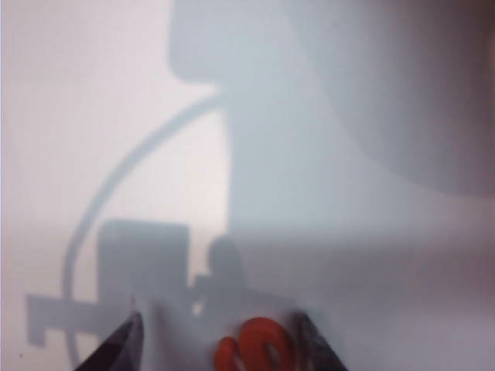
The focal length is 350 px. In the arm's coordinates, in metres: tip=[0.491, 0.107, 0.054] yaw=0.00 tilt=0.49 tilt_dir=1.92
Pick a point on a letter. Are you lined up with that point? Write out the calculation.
Letter: pixel (251, 348)
Where the gripper would land: (229, 304)
Error right in the picture ≈ 0.008 m
Error up in the picture ≈ -0.010 m
Picture right, in the arm's axes = (cos(yaw), sin(yaw)) = (cos(0.00), sin(0.00)) = (1.000, 0.000)
Picture up, in the arm's axes = (-sin(yaw), cos(yaw)) = (0.000, 1.000)
Move = error right × picture right + error up × picture up = 0.008 × (1.000, 0.000) + (-0.010) × (0.000, 1.000) = (0.008, -0.010) m
Target = tip + move = (0.491, 0.107) + (0.008, -0.010) = (0.499, 0.097) m
Length of the move = √(0.008² + (-0.010)²) = 0.013 m
Lined up (within 0.02 m)? 0.013 < 0.02, so yes
